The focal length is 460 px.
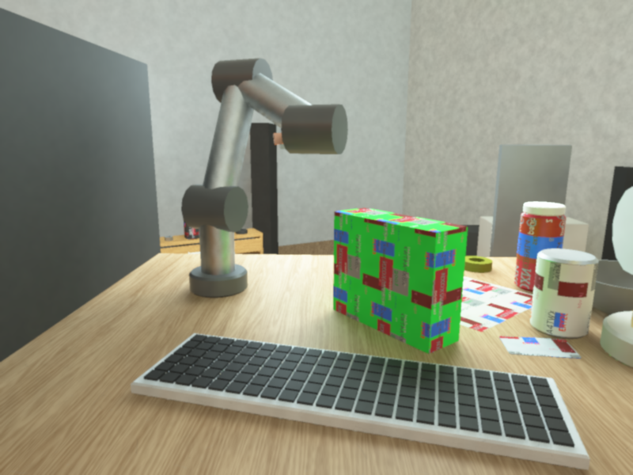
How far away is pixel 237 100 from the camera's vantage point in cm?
79.6

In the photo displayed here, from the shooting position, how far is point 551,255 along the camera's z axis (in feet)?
2.053

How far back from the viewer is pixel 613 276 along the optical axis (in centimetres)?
78.5

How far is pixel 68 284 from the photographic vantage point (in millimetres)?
695

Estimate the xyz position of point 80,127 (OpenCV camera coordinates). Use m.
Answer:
(-0.373, -0.173, 0.724)

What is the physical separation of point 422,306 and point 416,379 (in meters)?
0.113

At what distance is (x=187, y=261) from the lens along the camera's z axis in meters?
0.995

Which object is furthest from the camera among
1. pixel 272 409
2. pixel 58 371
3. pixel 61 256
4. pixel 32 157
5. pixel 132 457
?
pixel 61 256

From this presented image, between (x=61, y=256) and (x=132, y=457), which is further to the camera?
(x=61, y=256)

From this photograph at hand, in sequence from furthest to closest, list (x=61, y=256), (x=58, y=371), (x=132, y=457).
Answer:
(x=61, y=256) > (x=58, y=371) > (x=132, y=457)

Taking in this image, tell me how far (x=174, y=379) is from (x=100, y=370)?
114 millimetres

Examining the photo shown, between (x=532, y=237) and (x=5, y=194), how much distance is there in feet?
2.581

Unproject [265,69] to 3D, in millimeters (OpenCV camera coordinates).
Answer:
(-92, -302, 822)

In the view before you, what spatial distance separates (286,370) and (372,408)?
0.363 feet

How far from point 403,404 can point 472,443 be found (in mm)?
70

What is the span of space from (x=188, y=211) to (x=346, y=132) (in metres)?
0.291

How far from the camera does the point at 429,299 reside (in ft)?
1.853

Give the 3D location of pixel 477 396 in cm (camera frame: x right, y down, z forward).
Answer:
(16.1, 15.9, 46.0)

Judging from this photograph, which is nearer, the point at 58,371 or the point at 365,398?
the point at 365,398

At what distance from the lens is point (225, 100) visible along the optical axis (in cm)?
79.9

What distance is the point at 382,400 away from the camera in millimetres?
446

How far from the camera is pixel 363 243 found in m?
0.646

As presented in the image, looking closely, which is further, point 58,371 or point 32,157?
point 32,157
